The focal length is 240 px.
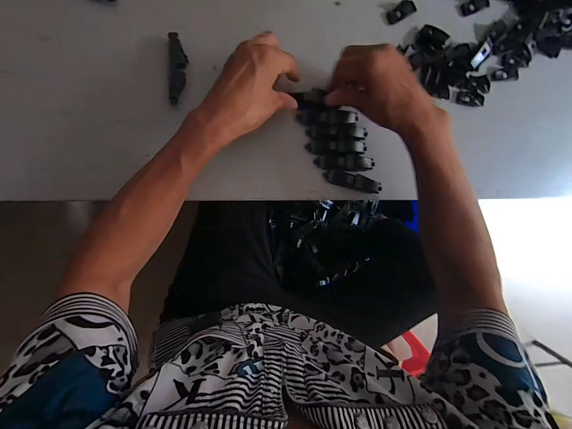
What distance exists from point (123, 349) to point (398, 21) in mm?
503

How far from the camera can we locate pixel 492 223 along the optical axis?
193.0 centimetres

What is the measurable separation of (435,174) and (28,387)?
384mm

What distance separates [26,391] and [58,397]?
1.9 cm

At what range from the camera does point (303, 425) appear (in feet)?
0.648

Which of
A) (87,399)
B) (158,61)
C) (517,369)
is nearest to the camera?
(87,399)

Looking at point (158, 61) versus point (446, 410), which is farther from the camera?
point (158, 61)

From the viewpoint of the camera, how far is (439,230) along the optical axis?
0.281 m

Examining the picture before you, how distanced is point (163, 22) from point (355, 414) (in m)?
0.464

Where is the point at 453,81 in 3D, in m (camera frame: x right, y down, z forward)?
(0.237, -0.188, 0.340)

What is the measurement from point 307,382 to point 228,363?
3.08 inches

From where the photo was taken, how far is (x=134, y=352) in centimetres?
22.8

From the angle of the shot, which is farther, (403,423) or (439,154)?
(439,154)

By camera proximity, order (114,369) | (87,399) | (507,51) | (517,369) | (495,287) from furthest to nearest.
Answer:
(507,51) > (495,287) > (517,369) > (114,369) > (87,399)

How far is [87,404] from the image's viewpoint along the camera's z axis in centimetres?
15.9

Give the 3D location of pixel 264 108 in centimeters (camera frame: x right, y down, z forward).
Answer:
(-2.3, -11.2, 25.3)

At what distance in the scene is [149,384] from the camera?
7.36 inches

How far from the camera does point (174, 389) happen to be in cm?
19.5

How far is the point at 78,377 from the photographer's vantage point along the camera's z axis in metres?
0.166

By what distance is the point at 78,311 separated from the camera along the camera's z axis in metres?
0.197

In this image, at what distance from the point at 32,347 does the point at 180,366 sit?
0.107 metres

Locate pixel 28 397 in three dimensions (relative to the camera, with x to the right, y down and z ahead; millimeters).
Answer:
(-162, 115, 151)

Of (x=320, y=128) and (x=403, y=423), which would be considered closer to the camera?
(x=403, y=423)
